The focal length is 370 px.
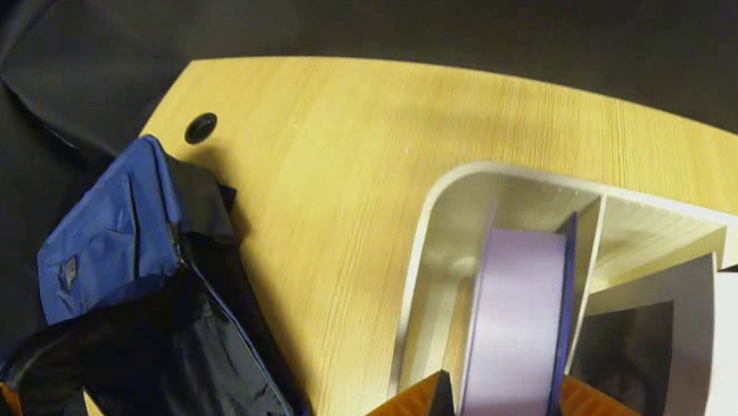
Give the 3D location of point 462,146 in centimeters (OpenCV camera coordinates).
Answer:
(9.9, -7.6, 38.3)

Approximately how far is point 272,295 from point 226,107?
0.301 metres

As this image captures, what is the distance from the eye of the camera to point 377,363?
1.016ft

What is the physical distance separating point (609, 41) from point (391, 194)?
0.291 meters

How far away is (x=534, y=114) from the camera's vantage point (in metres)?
0.385

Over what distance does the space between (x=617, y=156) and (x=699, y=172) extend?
0.124 metres

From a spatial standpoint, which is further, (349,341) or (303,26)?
(303,26)

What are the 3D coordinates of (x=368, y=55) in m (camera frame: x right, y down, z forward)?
(-0.013, -0.230, 0.458)

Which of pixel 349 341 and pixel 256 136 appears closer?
pixel 349 341

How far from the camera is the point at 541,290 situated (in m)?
0.123

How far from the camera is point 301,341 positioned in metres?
0.333

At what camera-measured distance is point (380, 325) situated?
0.324 m

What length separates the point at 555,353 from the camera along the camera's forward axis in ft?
0.363

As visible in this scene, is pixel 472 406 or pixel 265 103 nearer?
pixel 472 406

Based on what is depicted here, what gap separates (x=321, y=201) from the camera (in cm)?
39.0

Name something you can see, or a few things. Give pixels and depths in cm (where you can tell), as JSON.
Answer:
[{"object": "wooden tabletop", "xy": [344, 141], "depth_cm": 41.5}, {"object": "blue schoolbag", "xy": [139, 301]}]

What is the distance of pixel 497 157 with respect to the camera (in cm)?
36.8

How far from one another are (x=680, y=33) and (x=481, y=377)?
366 millimetres
